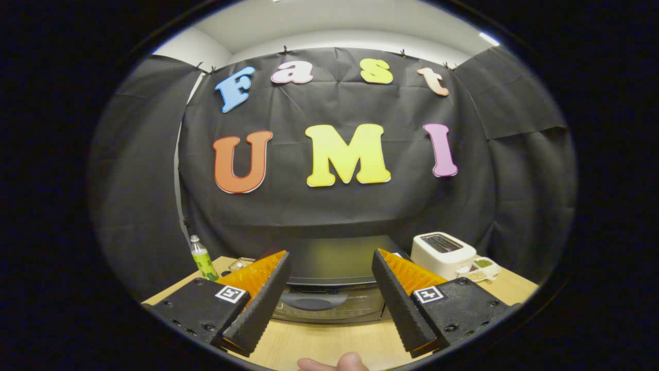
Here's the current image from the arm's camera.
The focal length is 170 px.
Measured from the camera, the spot at pixel 452,252 is 29 cm away.
The spot at pixel 431,259 appears at a camera distance of 32 cm.
Going straight from the white pop-up toaster @ 443,252 to the toaster oven @ 331,278 covers 28 cm.
In camera coordinates, the curved handle @ 314,300 has a depth of 20 cm.
The camera sees the white pop-up toaster @ 443,252 at a depth of 31 cm.
From the viewpoint of this photo, the spot at pixel 306,104 is 67 cm away.
